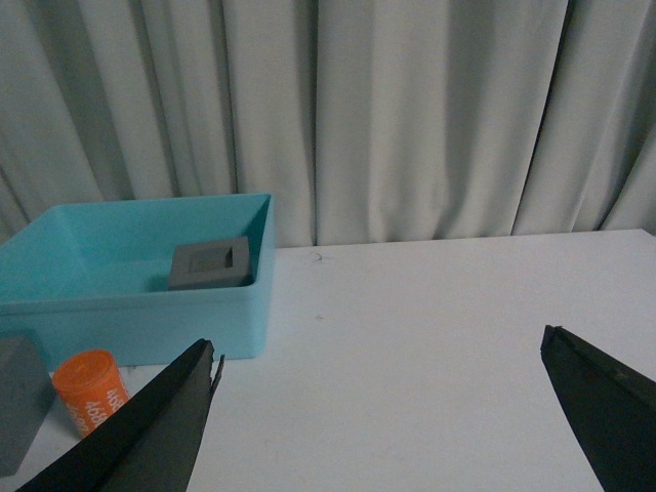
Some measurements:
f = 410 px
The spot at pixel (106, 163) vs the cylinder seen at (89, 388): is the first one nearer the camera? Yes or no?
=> No.
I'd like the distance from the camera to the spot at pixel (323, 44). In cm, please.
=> 48.4 centimeters.
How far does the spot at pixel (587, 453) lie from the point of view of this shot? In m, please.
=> 0.087 meters.
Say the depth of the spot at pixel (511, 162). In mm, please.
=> 598 millimeters.
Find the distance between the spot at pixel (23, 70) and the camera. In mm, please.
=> 493 millimeters.
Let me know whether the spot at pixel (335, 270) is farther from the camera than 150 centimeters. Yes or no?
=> No.
